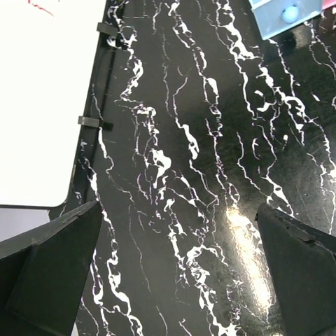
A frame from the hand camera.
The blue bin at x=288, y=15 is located 28.1 centimeters from the end effector's fingertips.
